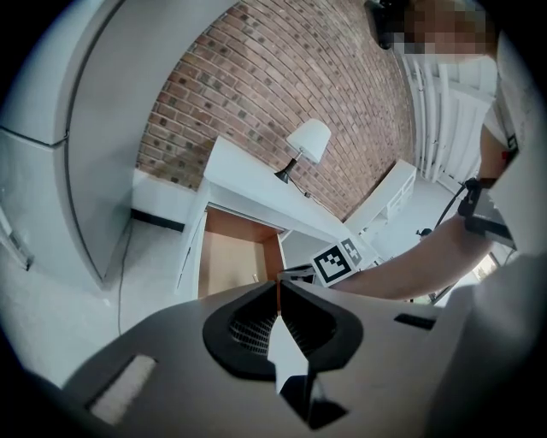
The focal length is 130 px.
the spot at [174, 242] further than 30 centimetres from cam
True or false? true
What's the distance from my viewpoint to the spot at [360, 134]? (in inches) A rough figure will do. about 36 inches
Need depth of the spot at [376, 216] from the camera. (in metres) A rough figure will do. about 1.63 metres
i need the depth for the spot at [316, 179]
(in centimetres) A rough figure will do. about 109 centimetres
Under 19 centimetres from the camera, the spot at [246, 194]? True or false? false
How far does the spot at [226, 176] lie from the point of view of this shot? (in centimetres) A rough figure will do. about 25 centimetres
